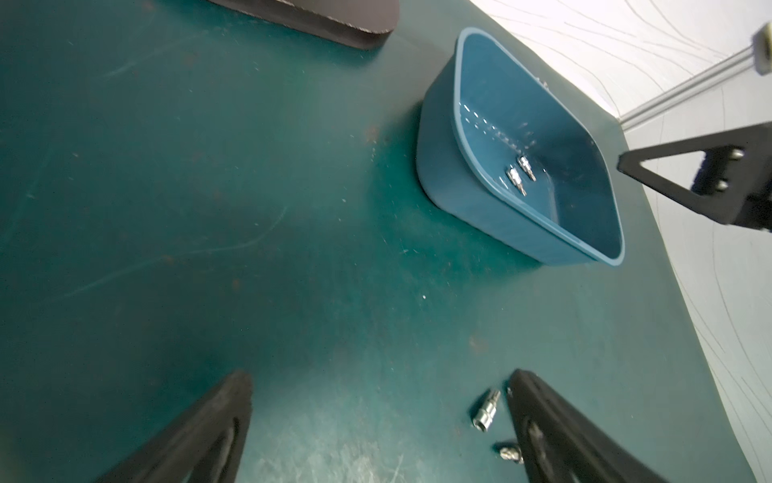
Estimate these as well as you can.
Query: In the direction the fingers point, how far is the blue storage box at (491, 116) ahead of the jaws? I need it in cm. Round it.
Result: 27 cm
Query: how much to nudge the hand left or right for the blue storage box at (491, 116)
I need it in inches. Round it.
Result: Right: 5 in
